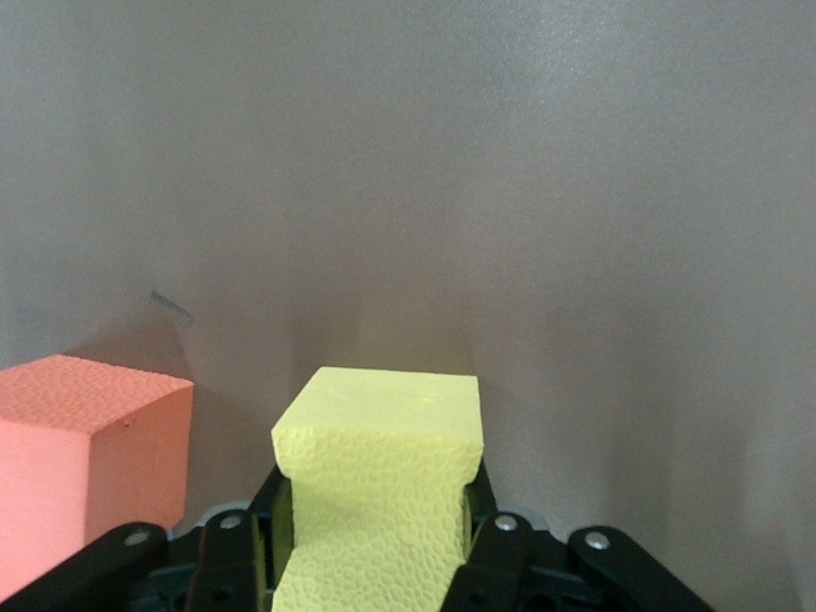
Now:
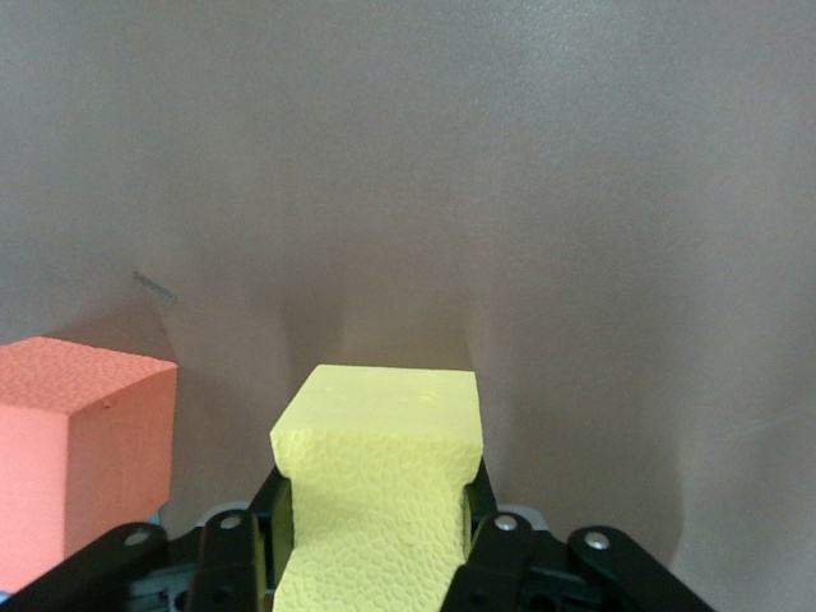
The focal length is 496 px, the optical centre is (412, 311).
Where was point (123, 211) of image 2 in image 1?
[142, 231]
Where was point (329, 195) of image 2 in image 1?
[345, 216]
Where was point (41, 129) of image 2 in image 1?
[64, 152]
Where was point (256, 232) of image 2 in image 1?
[273, 252]
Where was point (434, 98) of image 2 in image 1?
[448, 121]
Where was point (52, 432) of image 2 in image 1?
[74, 452]
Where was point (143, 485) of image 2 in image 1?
[159, 502]
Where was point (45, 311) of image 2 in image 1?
[64, 330]
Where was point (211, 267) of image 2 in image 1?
[227, 286]
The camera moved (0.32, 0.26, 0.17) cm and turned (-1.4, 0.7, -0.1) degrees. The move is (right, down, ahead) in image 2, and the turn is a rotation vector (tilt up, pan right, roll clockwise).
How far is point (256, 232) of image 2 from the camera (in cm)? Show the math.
Same point in image 1: (273, 252)
Lens distortion: small
With the camera's turn undone = (273, 252) rotated by (1.4, -0.7, 0.1) degrees = (266, 239)
Shift in x = 266 − 256 = 10 px
Pixels from centre = 266 − 412 = -146 px
Depth = (focal length × move right − pixels from centre × move ahead) ÷ shift = (496 × 0.32 − (-146) × 0.17) ÷ 10 = (158.72 − (-24.82)) ÷ 10 = 183.54 ÷ 10 = 18.4 cm
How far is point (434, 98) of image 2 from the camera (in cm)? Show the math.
Same point in image 1: (448, 121)
Lens distortion: small
With the camera's turn undone = (448, 121) rotated by (1.4, -0.7, 0.1) degrees = (443, 107)
Shift in x = 443 − 434 = 9 px, too small to triangulate
Estimated depth ≈ 17.4 cm
